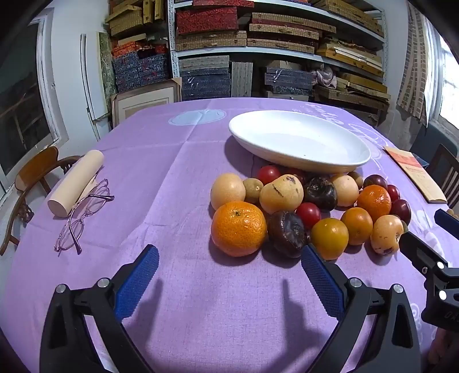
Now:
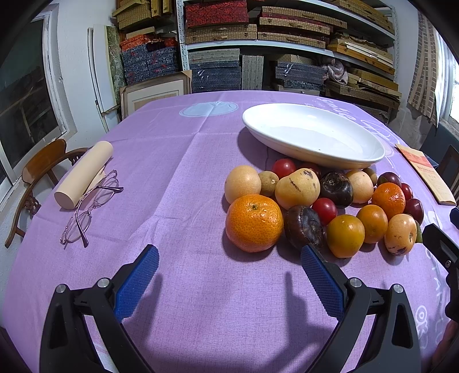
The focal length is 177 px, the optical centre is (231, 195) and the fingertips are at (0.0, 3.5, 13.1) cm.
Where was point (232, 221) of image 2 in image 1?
[216, 227]
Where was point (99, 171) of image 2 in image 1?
[91, 180]
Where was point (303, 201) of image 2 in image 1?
[286, 207]
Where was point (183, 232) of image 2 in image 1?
[172, 238]
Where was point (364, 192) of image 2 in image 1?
[348, 195]
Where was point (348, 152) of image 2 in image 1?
[334, 156]
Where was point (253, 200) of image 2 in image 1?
[236, 207]
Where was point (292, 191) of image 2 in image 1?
[275, 197]
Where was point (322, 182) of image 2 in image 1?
[306, 188]
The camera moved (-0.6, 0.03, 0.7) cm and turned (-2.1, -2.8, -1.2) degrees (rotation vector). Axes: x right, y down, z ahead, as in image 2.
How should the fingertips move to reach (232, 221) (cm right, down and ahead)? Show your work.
Same point in image 1: (216, 227)
Lens distortion: small
Corrected for the turn = (216, 227) rotated by (2.1, 2.8, 1.2) degrees = (224, 220)
Parallax in x = 224 - 232 = -8 px, too small to triangulate
Depth: about 13.3 cm
Right of the camera = (x - centre x) * depth / focal length = (232 - 231) * 13.3 / 177 = 0.1 cm
Down from the camera = (y - centre y) * depth / focal length = (221 - 195) * 13.3 / 177 = 2.0 cm
From the fingertips = (right, down, depth) - fingertips = (0.1, 2.0, 13.3) - (0.0, 3.5, 13.1) = (0.1, -1.5, 0.2) cm
If I closed now, would that point be between the fingertips? maybe
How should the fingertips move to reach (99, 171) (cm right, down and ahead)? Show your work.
Same point in image 1: (91, 180)
Lens distortion: too large to triangulate
Depth: about 24.4 cm
Right of the camera: about -23.0 cm
Down from the camera: about -4.2 cm
From the fingertips = (right, down, depth) - fingertips = (-23.0, -4.2, 24.4) - (0.0, 3.5, 13.1) = (-23.0, -7.7, 11.3) cm
If I closed now, would that point be between the fingertips? no
